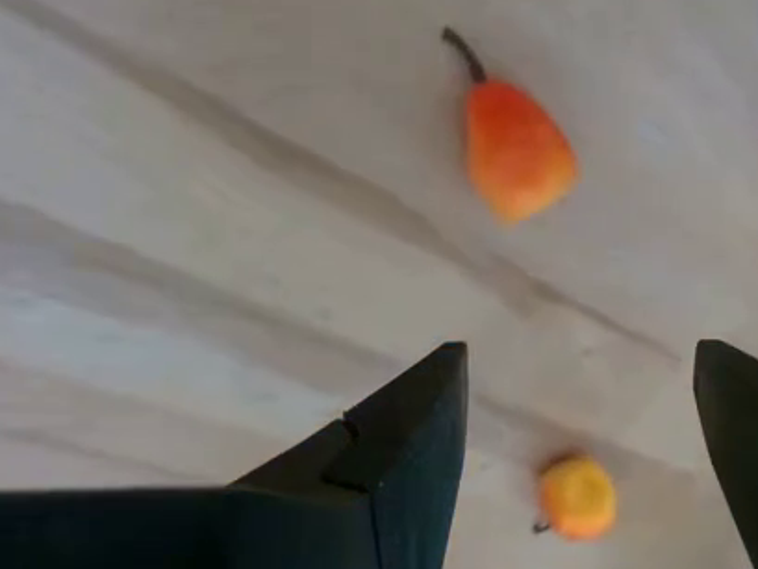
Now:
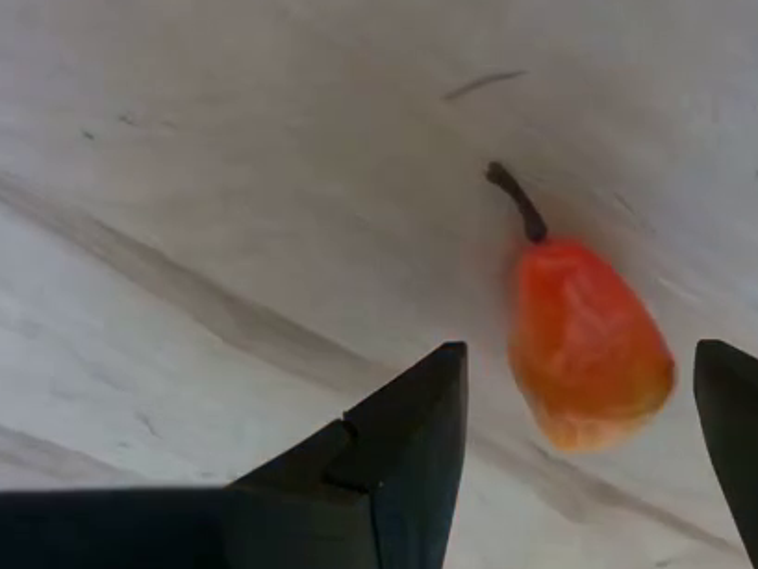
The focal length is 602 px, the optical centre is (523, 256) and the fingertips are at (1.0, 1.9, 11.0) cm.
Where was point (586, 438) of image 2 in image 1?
[519, 205]
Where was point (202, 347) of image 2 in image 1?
[239, 168]
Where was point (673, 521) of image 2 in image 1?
[596, 316]
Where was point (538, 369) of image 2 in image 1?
[481, 169]
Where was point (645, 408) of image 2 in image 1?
[561, 187]
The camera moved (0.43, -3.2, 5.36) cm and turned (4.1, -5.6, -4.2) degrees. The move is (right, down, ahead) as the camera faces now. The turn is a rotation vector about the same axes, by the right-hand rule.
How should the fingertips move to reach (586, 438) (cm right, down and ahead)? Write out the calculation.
Same point in image 1: (519, 205)
Lens distortion: small
Corrected for the turn = (519, 205) rotated by (-4.1, 5.6, 4.2) degrees = (580, 250)
Shift in y = 250 - 438 = -188 px
Pixels from centre = 250 - 256 = -6 px
Depth = (focal length * move down - pixels from centre * move ahead) / shift = (602 * (-3.2) - (-6) * 5.36) / (-188) = (-1926.4 - (-32.16)) / (-188) = -1894.24 / (-188) = 10.1 cm
Right of the camera = (x - centre x) * depth / focal length = (586 - 523) * 10.1 / 602 = 1.1 cm
Down from the camera = (y - centre y) * depth / focal length = (438 - 256) * 10.1 / 602 = 3.1 cm
From the fingertips = (right, down, depth) - fingertips = (1.1, 3.1, 10.1) - (1.0, 1.9, 11.0) = (0.1, 1.2, -0.9) cm
Would closing now pinch that exact spot? yes
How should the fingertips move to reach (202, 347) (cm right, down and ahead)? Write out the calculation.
Same point in image 1: (239, 168)
Lens distortion: small
Corrected for the turn = (239, 168) rotated by (-4.1, 5.6, 4.2) degrees = (315, 197)
Shift in y = 197 - 347 = -150 px
Pixels from centre = 197 - 256 = -59 px
Depth = (focal length * move down - pixels from centre * move ahead) / shift = (602 * (-3.2) - (-59) * 5.36) / (-150) = (-1926.4 - (-316.24)) / (-150) = -1610.16 / (-150) = 10.7 cm
Right of the camera = (x - centre x) * depth / focal length = (202 - 523) * 10.7 / 602 = -5.7 cm
Down from the camera = (y - centre y) * depth / focal length = (347 - 256) * 10.7 / 602 = 1.6 cm
From the fingertips = (right, down, depth) - fingertips = (-5.7, 1.6, 10.7) - (1.0, 1.9, 11.0) = (-6.7, -0.3, -0.3) cm
Would closing now pinch that exact spot? no
